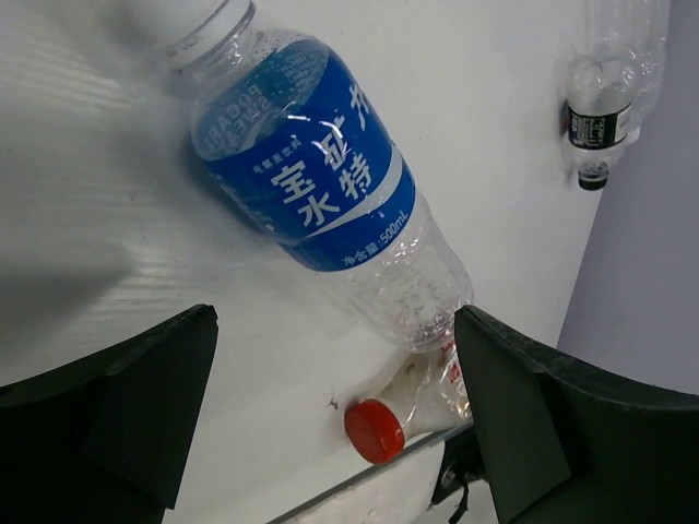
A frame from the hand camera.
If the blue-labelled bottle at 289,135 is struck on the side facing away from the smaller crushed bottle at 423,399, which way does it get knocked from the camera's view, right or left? right
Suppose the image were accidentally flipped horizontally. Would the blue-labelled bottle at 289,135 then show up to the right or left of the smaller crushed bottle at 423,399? right
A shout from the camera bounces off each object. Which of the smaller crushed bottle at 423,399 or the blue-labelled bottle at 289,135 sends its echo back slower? the smaller crushed bottle
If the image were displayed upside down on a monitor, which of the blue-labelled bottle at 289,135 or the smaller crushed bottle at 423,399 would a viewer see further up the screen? the smaller crushed bottle
